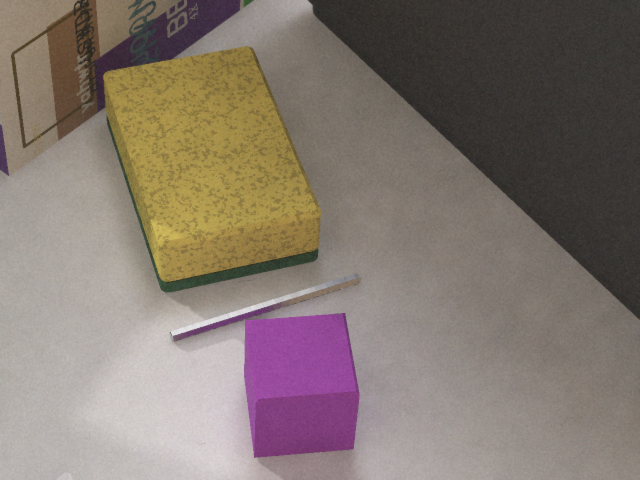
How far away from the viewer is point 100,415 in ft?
2.041

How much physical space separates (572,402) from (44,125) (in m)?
0.249

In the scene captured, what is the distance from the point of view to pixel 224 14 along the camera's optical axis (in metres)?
0.763

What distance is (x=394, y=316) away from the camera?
65.9 cm

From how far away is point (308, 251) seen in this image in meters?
0.668

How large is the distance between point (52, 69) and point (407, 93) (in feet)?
0.517

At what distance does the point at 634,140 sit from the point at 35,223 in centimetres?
25.3

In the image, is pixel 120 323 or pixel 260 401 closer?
pixel 260 401

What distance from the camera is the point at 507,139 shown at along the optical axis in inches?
26.26

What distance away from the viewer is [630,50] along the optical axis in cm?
53.8

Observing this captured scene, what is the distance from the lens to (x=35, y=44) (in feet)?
2.172

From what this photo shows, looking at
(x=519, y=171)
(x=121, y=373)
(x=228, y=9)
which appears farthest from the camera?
(x=228, y=9)

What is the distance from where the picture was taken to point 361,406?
0.630 m

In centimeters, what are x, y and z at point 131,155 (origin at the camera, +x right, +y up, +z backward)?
(-7.7, 3.4, -66.9)

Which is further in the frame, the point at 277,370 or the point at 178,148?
the point at 178,148

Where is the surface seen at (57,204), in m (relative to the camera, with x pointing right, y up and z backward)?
(-0.110, 0.015, -0.689)

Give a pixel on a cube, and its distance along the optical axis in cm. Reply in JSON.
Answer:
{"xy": [300, 385], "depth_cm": 59.0}

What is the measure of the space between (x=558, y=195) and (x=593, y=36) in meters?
0.115
